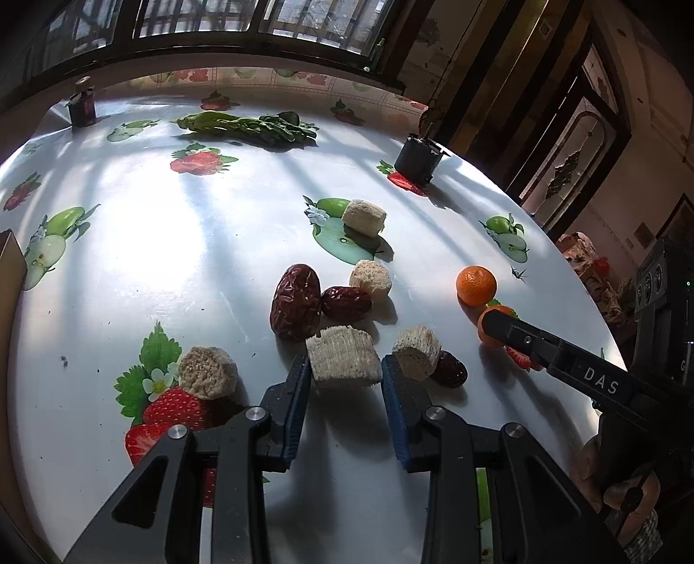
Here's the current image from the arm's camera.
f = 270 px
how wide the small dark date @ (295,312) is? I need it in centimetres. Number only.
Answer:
2.5
